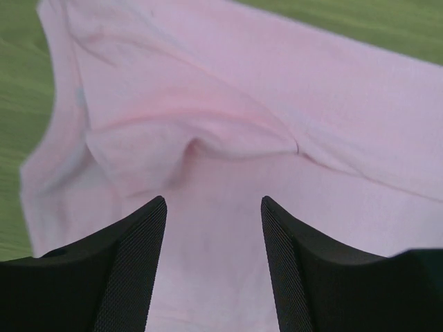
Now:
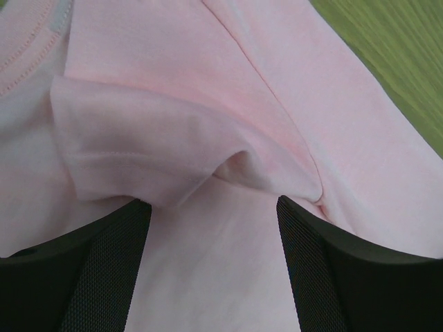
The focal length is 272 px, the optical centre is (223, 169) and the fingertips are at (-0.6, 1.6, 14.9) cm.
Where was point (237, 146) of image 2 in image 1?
[189, 137]
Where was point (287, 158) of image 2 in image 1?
[248, 129]
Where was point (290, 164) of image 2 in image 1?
[251, 132]
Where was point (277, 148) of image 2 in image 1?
[236, 125]
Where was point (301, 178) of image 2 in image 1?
[267, 139]
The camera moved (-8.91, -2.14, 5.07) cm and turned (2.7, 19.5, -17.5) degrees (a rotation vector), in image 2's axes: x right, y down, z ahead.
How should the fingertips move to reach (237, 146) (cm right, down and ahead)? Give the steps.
In image 1: (189, 137)
Lens distortion: small
Corrected for the turn = (189, 137) rotated by (-2.7, -19.5, 17.5) degrees = (100, 123)
Shift in x = 100 − 237 = -137 px
Pixels from centre = 100 − 223 = -123 px
Depth = (focal length × move right − pixels from centre × move ahead) ÷ shift = (272 × (-8.91) − (-123) × 5.07) ÷ (-137) = (-2423.52 − (-623.61)) ÷ (-137) = -1799.91 ÷ (-137) = 13.1 cm
Right of the camera = (x − centre x) × depth ÷ focal length = (237 − 223) × 13.1 ÷ 272 = 0.7 cm
Down from the camera = (y − centre y) × depth ÷ focal length = (146 − 169) × 13.1 ÷ 272 = -1.1 cm
Offset = (right, down, depth) − fingertips = (0.7, -1.1, 13.1) − (-0.6, 1.6, 14.9) = (1.3, -2.7, -1.8) cm
Would the fingertips close on that exact spot? no
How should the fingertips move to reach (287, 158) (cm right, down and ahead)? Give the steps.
In image 1: (248, 129)
Lens distortion: small
Corrected for the turn = (248, 129) rotated by (-2.7, -19.5, 17.5) degrees = (165, 136)
Shift in x = 165 − 287 = -122 px
Pixels from centre = 165 − 223 = -58 px
Depth = (focal length × move right − pixels from centre × move ahead) ÷ shift = (272 × (-8.91) − (-58) × 5.07) ÷ (-122) = (-2423.52 − (-294.06)) ÷ (-122) = -2129.46 ÷ (-122) = 17.5 cm
Right of the camera = (x − centre x) × depth ÷ focal length = (287 − 223) × 17.5 ÷ 272 = 4.1 cm
Down from the camera = (y − centre y) × depth ÷ focal length = (158 − 169) × 17.5 ÷ 272 = -0.7 cm
Offset = (right, down, depth) − fingertips = (4.1, -0.7, 17.5) − (-0.6, 1.6, 14.9) = (4.7, -2.3, 2.6) cm
Would the fingertips close on that exact spot? no
